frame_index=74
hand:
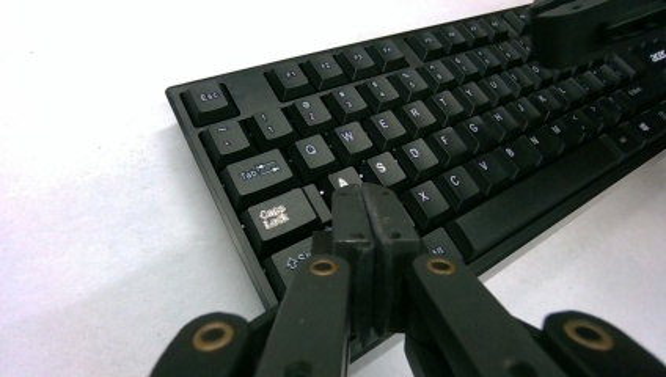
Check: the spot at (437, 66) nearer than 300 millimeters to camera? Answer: Yes
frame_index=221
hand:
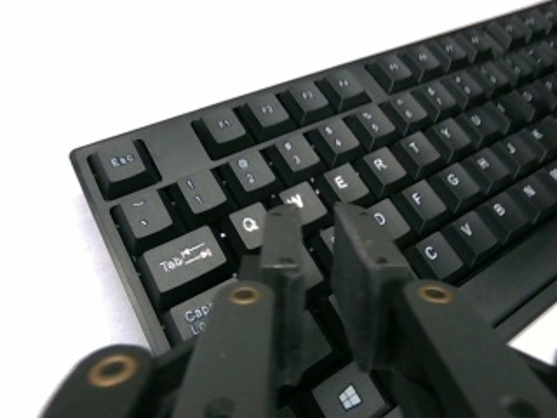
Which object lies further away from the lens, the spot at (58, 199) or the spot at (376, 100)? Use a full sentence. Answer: Seen from the camera, of the spot at (58, 199) and the spot at (376, 100) the further one is the spot at (376, 100).
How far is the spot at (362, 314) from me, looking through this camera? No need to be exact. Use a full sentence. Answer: The z-distance from the camera to the spot at (362, 314) is 76 millimeters.
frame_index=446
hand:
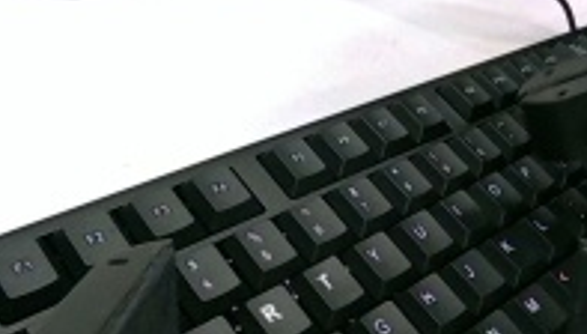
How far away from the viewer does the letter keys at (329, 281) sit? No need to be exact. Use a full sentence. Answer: Relative to the camera, the letter keys at (329, 281) sit at a depth of 173 millimeters.
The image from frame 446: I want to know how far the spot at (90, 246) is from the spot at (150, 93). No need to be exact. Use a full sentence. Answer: The real-world distance between the spot at (90, 246) and the spot at (150, 93) is approximately 91 millimeters.
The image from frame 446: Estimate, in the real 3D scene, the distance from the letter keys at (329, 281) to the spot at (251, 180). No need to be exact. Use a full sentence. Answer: distance from the letter keys at (329, 281) to the spot at (251, 180) is roughly 41 millimeters
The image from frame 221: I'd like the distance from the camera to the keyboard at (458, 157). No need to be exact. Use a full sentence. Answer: The estimated depth of the keyboard at (458, 157) from the camera is 157 millimeters.
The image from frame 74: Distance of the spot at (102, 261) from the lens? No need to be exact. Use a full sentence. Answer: From where the picture was taken, the spot at (102, 261) is about 122 millimeters away.
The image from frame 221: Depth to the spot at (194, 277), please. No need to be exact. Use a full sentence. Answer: Looking through the camera, the spot at (194, 277) is about 113 millimeters away.
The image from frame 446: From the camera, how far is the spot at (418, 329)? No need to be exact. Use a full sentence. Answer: From where the picture was taken, the spot at (418, 329) is about 174 millimeters away.
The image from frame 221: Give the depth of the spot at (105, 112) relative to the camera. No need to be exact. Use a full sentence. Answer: In camera coordinates, the spot at (105, 112) has a depth of 163 millimeters.
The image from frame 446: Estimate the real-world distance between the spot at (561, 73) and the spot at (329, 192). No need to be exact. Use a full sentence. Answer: As the crow flies, the spot at (561, 73) to the spot at (329, 192) is 82 millimeters.
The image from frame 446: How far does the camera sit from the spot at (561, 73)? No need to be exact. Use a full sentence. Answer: The z-distance from the camera to the spot at (561, 73) is 203 millimeters.
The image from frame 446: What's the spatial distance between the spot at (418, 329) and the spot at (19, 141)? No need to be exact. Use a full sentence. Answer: Measured in 3D, the distance from the spot at (418, 329) to the spot at (19, 141) is 138 millimeters.
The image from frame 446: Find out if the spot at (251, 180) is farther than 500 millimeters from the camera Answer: No
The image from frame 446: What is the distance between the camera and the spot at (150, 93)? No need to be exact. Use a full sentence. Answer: Measured from the camera, the spot at (150, 93) is 242 millimeters away.
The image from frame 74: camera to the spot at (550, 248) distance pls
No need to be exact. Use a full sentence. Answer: The scene depth at the spot at (550, 248) is 165 millimeters.
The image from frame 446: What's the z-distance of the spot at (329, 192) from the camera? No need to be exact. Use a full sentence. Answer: Measured from the camera, the spot at (329, 192) is 198 millimeters away.
